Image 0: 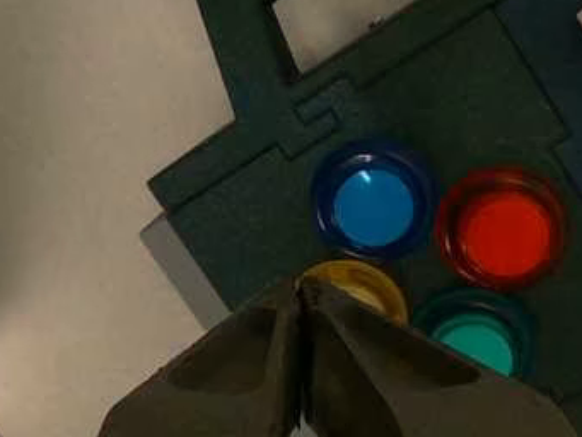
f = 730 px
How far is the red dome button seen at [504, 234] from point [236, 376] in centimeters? 11
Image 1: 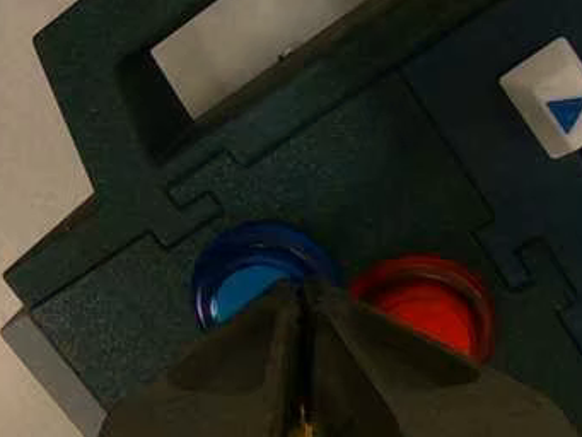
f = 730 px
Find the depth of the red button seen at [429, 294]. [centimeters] 15
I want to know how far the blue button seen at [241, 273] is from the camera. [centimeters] 15
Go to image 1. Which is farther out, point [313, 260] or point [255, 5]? point [255, 5]
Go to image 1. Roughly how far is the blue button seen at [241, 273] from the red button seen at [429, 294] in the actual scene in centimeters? 4
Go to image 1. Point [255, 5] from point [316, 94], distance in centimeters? 9
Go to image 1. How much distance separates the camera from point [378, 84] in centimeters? 14
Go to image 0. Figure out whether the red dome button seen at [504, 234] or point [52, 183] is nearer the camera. red dome button seen at [504, 234]
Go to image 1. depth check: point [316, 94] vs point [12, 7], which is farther point [12, 7]
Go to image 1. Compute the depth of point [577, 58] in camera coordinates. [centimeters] 14
